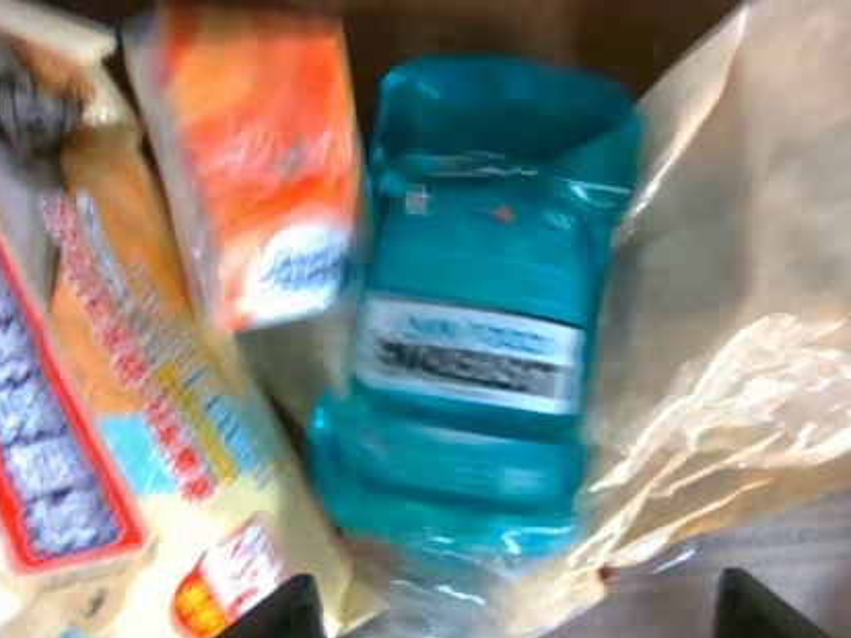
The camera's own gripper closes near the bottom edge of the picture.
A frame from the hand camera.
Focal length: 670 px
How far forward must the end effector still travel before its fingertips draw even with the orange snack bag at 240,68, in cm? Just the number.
9.9
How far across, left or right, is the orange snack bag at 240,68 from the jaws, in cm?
6.5 to the left
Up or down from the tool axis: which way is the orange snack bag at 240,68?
up
